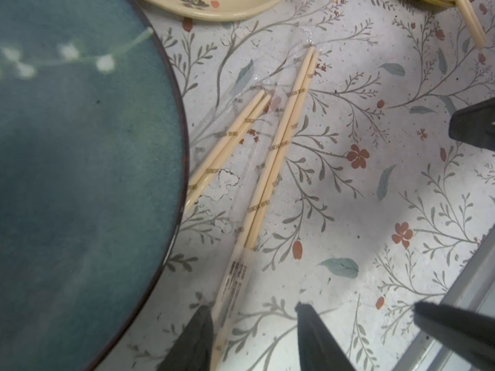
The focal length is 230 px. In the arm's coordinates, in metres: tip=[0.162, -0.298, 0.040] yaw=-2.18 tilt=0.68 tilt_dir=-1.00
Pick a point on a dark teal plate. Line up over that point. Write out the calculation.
Dark teal plate: at (70, 161)
Spot straight below the gripper: (245, 295)
Offset right in the image ≈ -0.082 m
Offset up in the image ≈ 0.063 m
Image right, in the arm's axes = (cos(yaw), sin(yaw)) = (cos(-2.18), sin(-2.18)) = (-0.572, -0.820)
Image up, in the arm's axes = (-sin(yaw), cos(yaw)) = (0.820, -0.572)
Move = offset right · image right + offset up · image up = -0.082 · (-0.572, -0.820) + 0.063 · (0.820, -0.572) = (0.099, 0.031) m
Goal = tip + move = (0.162, -0.298) + (0.099, 0.031) = (0.261, -0.267) m
Distance to move = √(0.099² + 0.031²) = 0.104 m
Lined up before moving (within 0.02 m)? 0.104 ≥ 0.02, so no
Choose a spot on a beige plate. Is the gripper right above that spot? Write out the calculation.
Beige plate: at (207, 3)
Spot straight below the gripper: (245, 295)
Offset right in the image ≈ -0.024 m
Offset up in the image ≈ 0.157 m
Image right, in the arm's axes = (cos(yaw), sin(yaw)) = (cos(-2.18), sin(-2.18)) = (-0.572, -0.820)
Image up, in the arm's axes = (-sin(yaw), cos(yaw)) = (0.820, -0.572)
Move = offset right · image right + offset up · image up = -0.024 · (-0.572, -0.820) + 0.157 · (0.820, -0.572) = (0.142, -0.070) m
Goal = tip + move = (0.162, -0.298) + (0.142, -0.070) = (0.304, -0.368) m
Distance to move = √(0.142² + (-0.070)²) = 0.158 m
Lined up (within 0.02 m)? 0.158 ≥ 0.02, so no
